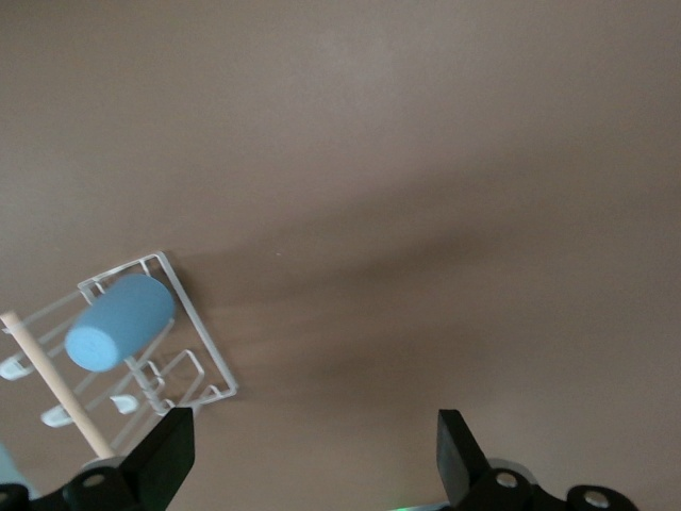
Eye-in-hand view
How far is the light-blue cup @ column 120, row 323 displaced sideways from the gripper fingers? Roughly is fine.
Left 226 millimeters
what's the side-to-side gap from the fingers to the pale wooden dowel @ column 60, row 388
Roughly is fine.
Left 278 millimeters
What advance is still needed to bring the fingertips level with the pale wooden dowel @ column 60, row 388? Roughly is fine.
243 millimeters
if the hand moves 630 millimeters straight ahead, does it still fall short of the light-blue cup @ column 120, row 323
No
